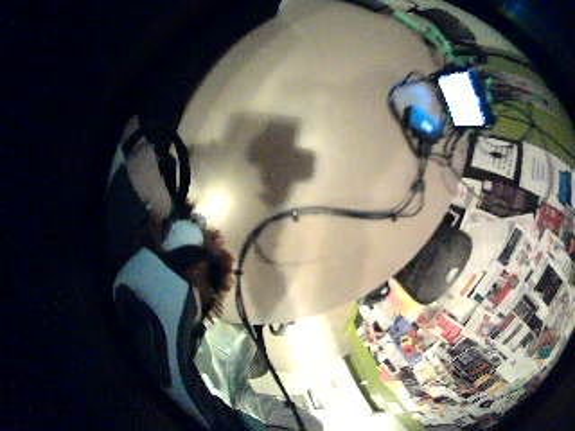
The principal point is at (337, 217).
- Tell me how far it is between the surface at x=300, y=96 and the surface at x=259, y=119.
- Going straight from the surface at x=300, y=96 to the surface at x=259, y=119 covers 59 mm.
- Tell me how far it is between the surface at x=351, y=293 and the surface at x=254, y=135.
- Going straight from the surface at x=351, y=293 to the surface at x=254, y=135 covers 327 mm.
- Tell me how far it is between the surface at x=349, y=202 and the surface at x=435, y=155.
- Going straight from the surface at x=349, y=202 to the surface at x=435, y=155 covers 211 mm.
- What distance separates the surface at x=435, y=155 from the camera?
- The surface at x=435, y=155 has a depth from the camera of 237 mm.
- I'd like the distance from the camera to the surface at x=254, y=135.
- The surface at x=254, y=135 sits 139 mm from the camera.
- Compute the depth of the surface at x=349, y=202 in camera coordinates.
- In this image, the depth of the surface at x=349, y=202 is roughly 212 mm.
